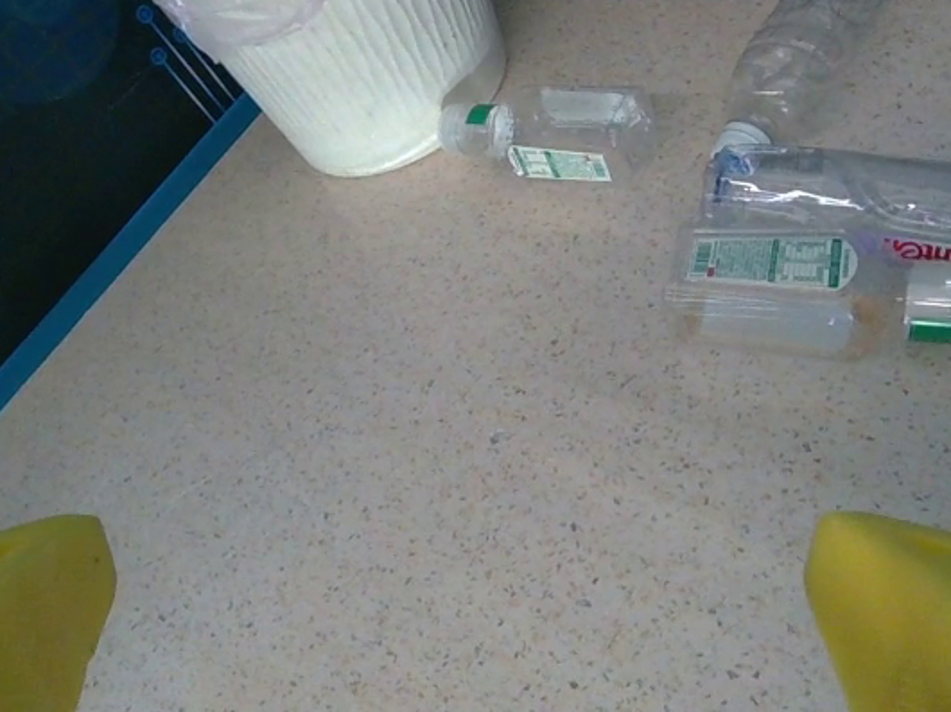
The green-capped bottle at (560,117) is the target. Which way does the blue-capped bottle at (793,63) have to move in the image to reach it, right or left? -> Left
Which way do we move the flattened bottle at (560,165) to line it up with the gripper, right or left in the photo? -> Left
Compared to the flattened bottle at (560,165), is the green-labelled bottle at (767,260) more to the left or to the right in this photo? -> Right
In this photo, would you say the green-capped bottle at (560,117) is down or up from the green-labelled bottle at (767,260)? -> Up
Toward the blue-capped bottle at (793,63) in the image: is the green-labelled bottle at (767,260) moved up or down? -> Up
